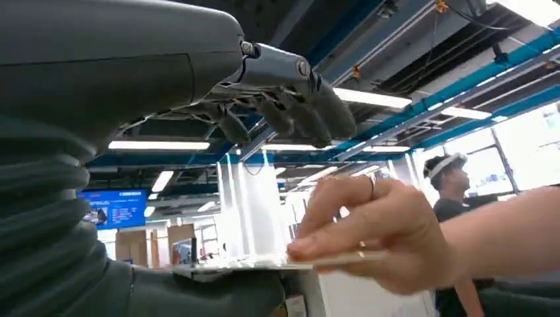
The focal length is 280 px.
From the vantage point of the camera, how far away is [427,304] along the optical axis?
485 millimetres

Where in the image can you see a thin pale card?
(298, 263)

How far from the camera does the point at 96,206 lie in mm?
5365
